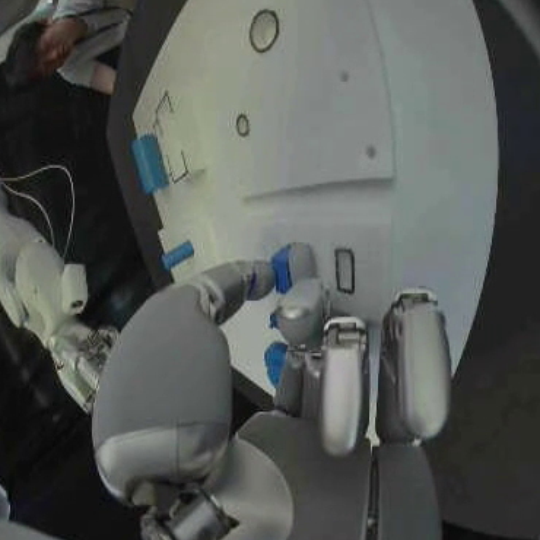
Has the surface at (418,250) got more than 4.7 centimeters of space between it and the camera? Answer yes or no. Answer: Yes
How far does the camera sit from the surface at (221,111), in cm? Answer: 13.2 centimeters
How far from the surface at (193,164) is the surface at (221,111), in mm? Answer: 50 millimeters
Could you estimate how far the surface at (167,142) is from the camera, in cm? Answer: 17.7 centimeters
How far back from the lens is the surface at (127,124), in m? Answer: 0.271 meters
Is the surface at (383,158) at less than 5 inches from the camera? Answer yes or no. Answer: Yes
